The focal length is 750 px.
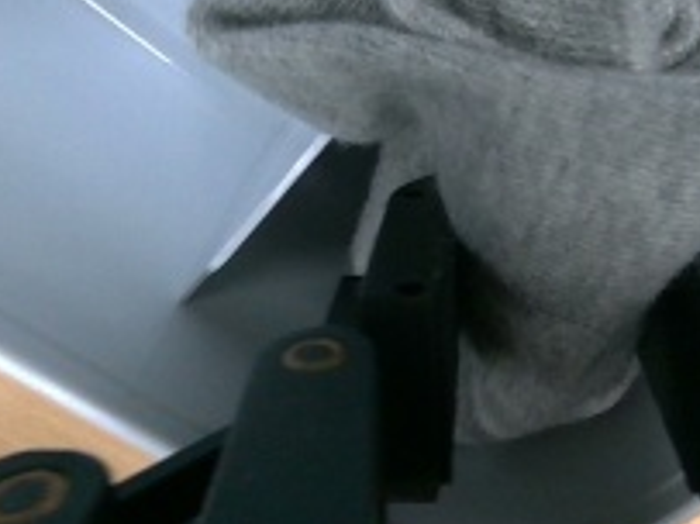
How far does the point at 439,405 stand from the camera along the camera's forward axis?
0.07m

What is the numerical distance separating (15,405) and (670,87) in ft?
0.54

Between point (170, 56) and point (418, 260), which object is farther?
point (170, 56)

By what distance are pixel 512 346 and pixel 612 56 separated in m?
0.04

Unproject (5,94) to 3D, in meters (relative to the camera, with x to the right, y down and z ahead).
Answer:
(-0.048, -0.024, 0.114)

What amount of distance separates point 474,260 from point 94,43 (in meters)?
0.09

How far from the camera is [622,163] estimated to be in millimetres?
69

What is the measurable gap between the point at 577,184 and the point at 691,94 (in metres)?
0.01

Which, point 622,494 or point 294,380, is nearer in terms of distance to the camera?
point 294,380

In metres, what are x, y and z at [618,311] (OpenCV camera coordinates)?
(0.030, 0.006, 0.080)

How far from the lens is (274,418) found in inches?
2.41

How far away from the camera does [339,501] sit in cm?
5.2

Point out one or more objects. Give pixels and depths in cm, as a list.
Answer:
- bunched grey cloth (532,94): 7.0 cm

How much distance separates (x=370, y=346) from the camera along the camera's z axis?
0.225ft

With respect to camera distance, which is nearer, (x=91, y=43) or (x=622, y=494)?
(x=622, y=494)

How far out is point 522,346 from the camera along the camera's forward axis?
0.09 m

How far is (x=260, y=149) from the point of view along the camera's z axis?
14.7cm

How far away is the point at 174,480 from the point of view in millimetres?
67
